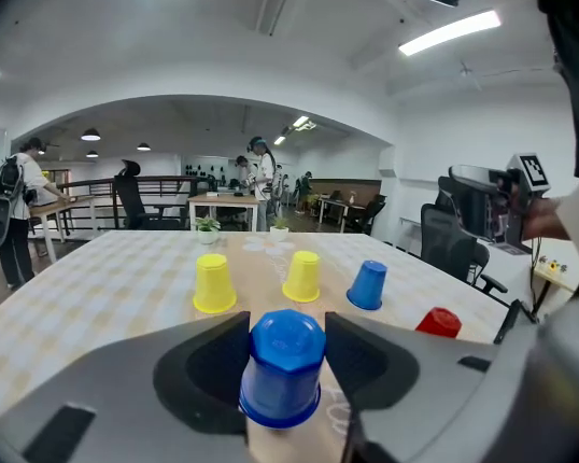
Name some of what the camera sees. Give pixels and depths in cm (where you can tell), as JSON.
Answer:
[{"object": "red cup", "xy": [437, 322]}, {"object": "upside-down blue cup", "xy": [283, 366], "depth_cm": 6.9}]

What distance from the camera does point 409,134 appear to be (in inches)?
99.54

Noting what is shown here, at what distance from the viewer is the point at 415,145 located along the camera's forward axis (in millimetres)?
2457

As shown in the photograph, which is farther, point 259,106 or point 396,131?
point 396,131

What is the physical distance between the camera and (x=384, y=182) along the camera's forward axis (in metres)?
3.22

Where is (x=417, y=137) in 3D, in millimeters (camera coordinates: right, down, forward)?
(2421, -1804, 2396)

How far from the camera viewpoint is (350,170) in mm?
4326

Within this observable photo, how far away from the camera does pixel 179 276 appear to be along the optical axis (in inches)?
11.75

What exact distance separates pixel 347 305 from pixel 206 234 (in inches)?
16.60

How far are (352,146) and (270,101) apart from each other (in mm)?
3064

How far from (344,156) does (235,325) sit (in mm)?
5228

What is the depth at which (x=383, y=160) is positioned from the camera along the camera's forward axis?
3.03 metres

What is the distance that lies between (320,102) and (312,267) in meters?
2.85

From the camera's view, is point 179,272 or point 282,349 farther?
point 179,272

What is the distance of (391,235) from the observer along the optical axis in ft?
10.28

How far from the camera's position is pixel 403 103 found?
2.49 meters

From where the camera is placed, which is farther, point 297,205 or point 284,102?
point 297,205

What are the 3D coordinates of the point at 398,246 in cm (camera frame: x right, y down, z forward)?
(232.3, 29.8, 309.1)
